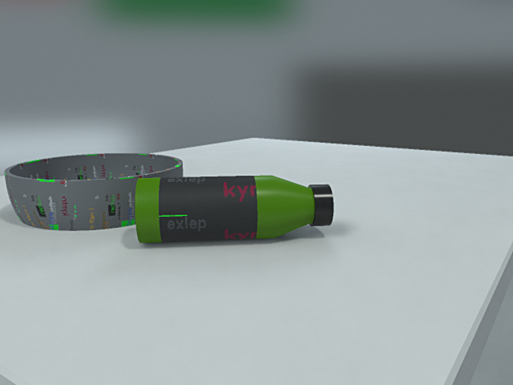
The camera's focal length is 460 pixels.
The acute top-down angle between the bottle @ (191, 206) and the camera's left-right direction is 6°.
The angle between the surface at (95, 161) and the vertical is 2°.
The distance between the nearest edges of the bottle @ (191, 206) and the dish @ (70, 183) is 16mm.
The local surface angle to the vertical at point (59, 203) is 6°.
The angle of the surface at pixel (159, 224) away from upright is 11°.
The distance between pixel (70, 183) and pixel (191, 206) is 99mm.
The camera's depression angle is 13°.
